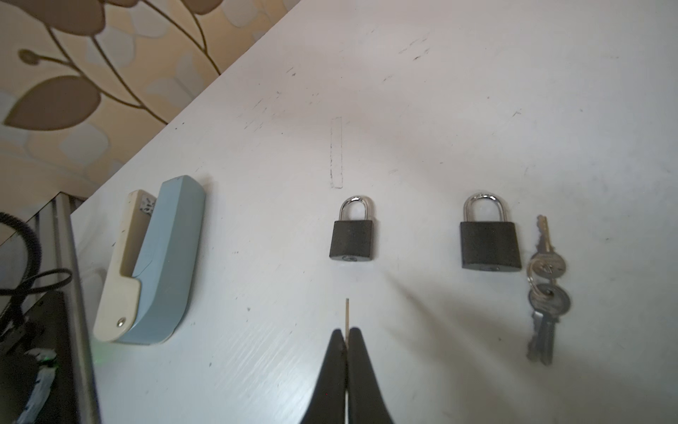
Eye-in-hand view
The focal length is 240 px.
Would moving the stapler rightward in the camera view bring it horizontally closer to the key at <552, 305>?
yes

A curtain drawn sideways across the camera's view hides the stapler sooner than the padlock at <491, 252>. Was it drawn from the left or right?
left

To photograph it on a seamless paper sweep, which of the stapler or the padlock would need the longer sheet?
the stapler

Held up at the same distance, which would hide a smaller area of the wall behind it, the padlock or the stapler?
the padlock

